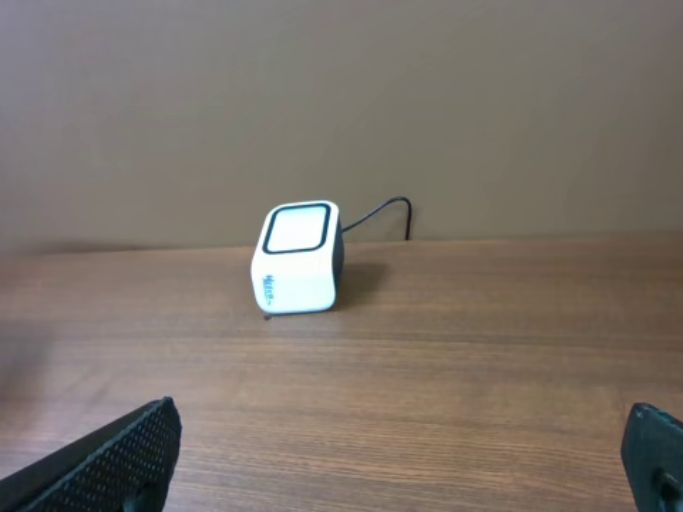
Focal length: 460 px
> Is the gripper to the left of the white barcode scanner in the image? Yes or no?
no
> Along the direction of approach, how far does the white barcode scanner lie ahead of the tips (cm)? Number only.
37
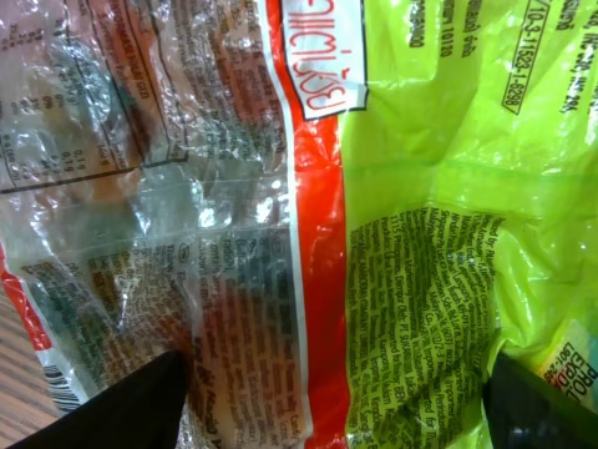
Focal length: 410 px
> Is the gripper to the left of the black-and-white barcode in the image? Yes or no?
no
